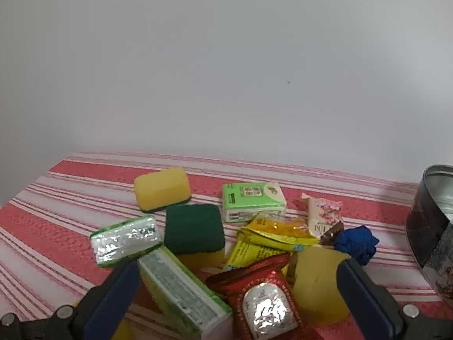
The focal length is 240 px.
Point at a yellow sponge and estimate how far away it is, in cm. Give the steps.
Position in the image: (162, 186)
Endpoints: (135, 196), (189, 182)
Size in pixels = √((189 − 135)² + (196 − 182)²) = 56 px
Actual size ≈ 7.1 cm
Depth = focal length × actual size / size in pixels = 240 × 7.1 / 56 = 30.4 cm
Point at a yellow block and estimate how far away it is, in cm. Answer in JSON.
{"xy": [317, 284], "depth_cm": 16.4}
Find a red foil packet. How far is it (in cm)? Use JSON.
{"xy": [269, 311], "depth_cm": 13.8}
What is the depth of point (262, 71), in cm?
34.0
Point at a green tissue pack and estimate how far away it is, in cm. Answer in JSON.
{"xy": [186, 296], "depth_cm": 13.0}
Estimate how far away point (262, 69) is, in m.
0.338
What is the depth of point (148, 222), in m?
0.171
